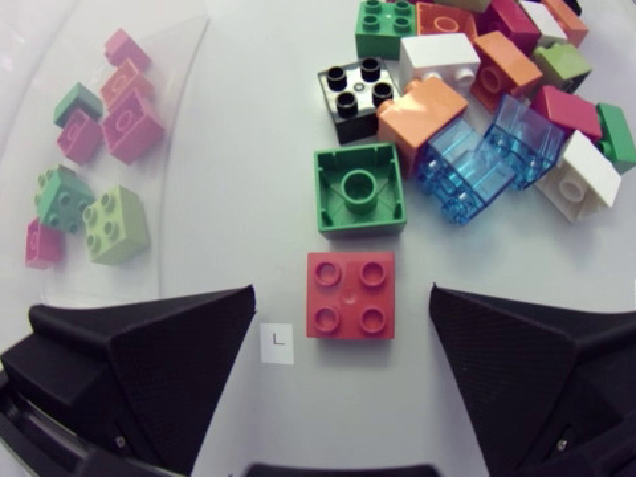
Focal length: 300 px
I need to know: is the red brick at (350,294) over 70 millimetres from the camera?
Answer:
Yes
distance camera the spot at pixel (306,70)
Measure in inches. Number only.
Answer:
5.8
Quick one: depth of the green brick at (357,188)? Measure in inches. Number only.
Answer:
4.5
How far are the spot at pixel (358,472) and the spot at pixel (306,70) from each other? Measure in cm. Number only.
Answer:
20.7
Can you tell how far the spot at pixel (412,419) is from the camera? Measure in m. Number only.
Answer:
0.109
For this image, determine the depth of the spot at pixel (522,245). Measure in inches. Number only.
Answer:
4.4
